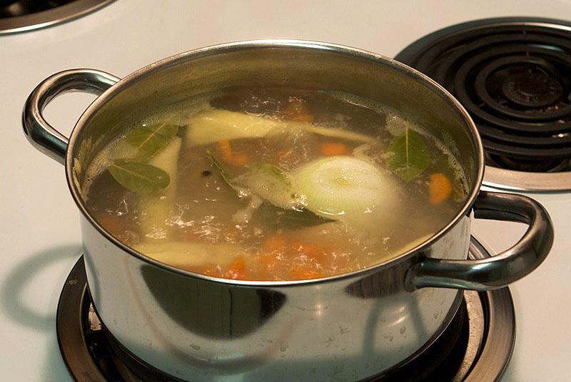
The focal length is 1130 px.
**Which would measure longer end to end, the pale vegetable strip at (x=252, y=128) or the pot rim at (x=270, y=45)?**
the pot rim

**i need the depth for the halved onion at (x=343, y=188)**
0.645 m

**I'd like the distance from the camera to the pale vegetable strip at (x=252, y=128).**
0.706 m

